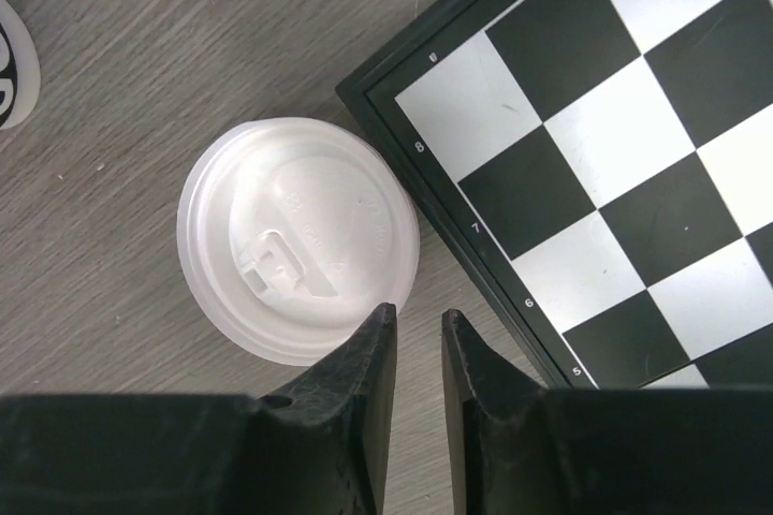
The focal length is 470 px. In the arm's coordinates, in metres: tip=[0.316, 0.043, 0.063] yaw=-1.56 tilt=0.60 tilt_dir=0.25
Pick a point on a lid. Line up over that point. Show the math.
Lid: pixel (297, 238)
Spot straight below the gripper: (438, 270)
Gap right in the image ≈ -0.051 m
Gap up in the image ≈ 0.019 m
Image right, in the arm's axes = (cos(yaw), sin(yaw)) = (cos(-1.56), sin(-1.56)) = (0.011, -1.000)
Image up, in the arm's axes = (-sin(yaw), cos(yaw)) = (1.000, 0.011)
Move = gap right · image right + gap up · image up = -0.051 · (0.011, -1.000) + 0.019 · (1.000, 0.011) = (0.018, 0.051) m
Goal = tip + move = (0.316, 0.043) + (0.018, 0.051) = (0.334, 0.094) m
Length of the move = √(0.018² + 0.051²) = 0.054 m
Lined up before moving (within 0.02 m)? 0.054 ≥ 0.02, so no
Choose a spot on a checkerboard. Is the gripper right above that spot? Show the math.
Checkerboard: pixel (648, 134)
Spot straight below the gripper: (438, 270)
Gap right in the image ≈ 0.072 m
Gap up in the image ≈ 0.057 m
Image right, in the arm's axes = (cos(yaw), sin(yaw)) = (cos(-1.56), sin(-1.56)) = (0.011, -1.000)
Image up, in the arm's axes = (-sin(yaw), cos(yaw)) = (1.000, 0.011)
Move = gap right · image right + gap up · image up = 0.072 · (0.011, -1.000) + 0.057 · (1.000, 0.011) = (0.058, -0.071) m
Goal = tip + move = (0.316, 0.043) + (0.058, -0.071) = (0.374, -0.028) m
Length of the move = √(0.058² + (-0.071)²) = 0.092 m
Lined up (within 0.02 m)? 0.092 ≥ 0.02, so no
